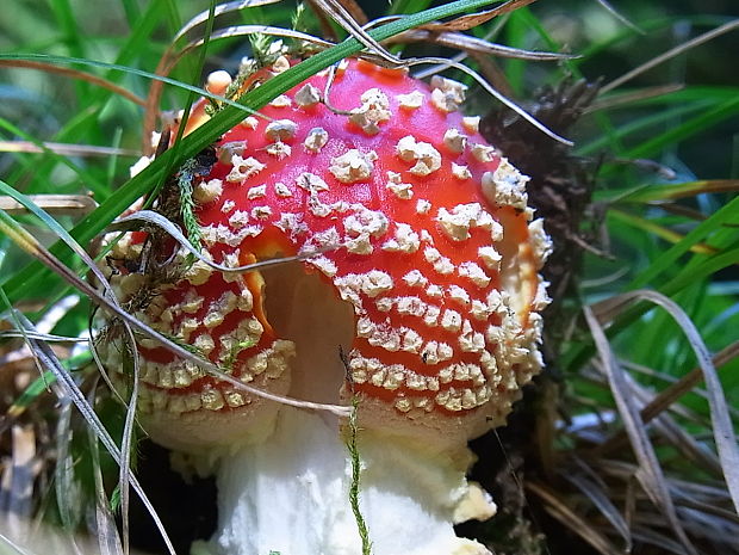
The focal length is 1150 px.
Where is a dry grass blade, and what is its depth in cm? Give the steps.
Pixel: (708, 376)
Edge pixels: (644, 290), (737, 512)
Apparent span = sqrt((737 - 644)^2 + (512 - 290)^2) = 241 px
True span: about 4.2 cm
Depth = focal length * true span / apparent span = 1150 * 4.2 / 241 = 20.0 cm
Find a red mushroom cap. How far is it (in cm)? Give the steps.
Pixel: (373, 253)
Edge pixels: (155, 300), (541, 228)
Apparent span = sqrt((541 - 155)^2 + (300 - 228)^2) = 393 px
True span: about 6.2 cm
Depth = focal length * true span / apparent span = 1150 * 6.2 / 393 = 18.1 cm
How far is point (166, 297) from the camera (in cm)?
18.3
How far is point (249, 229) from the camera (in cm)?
17.8
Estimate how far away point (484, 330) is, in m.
0.186
